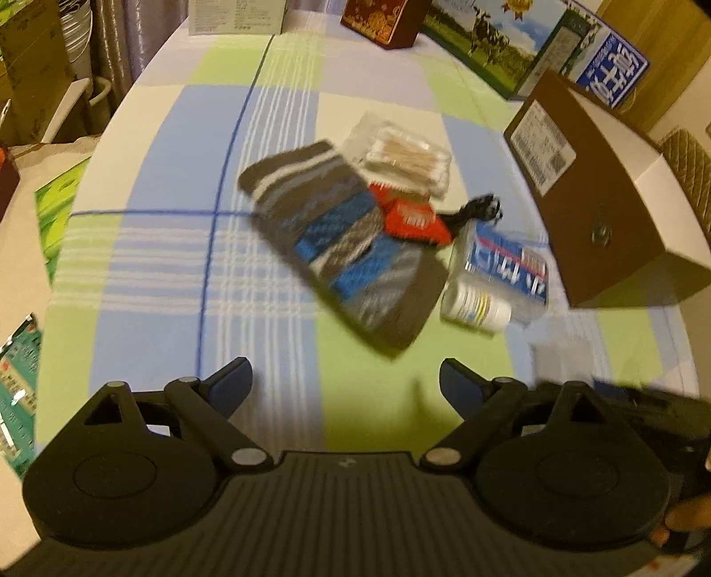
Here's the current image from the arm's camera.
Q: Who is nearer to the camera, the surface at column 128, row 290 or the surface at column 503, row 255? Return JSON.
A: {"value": "surface at column 128, row 290"}
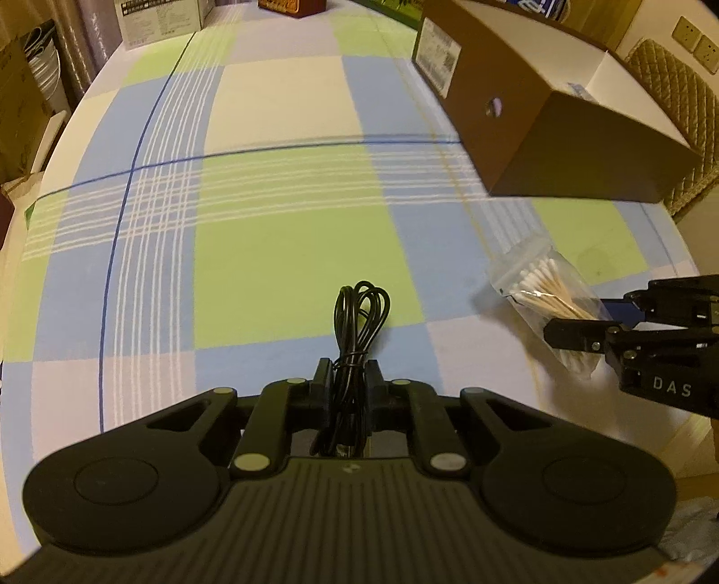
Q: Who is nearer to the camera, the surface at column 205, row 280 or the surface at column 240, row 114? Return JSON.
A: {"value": "surface at column 205, row 280"}
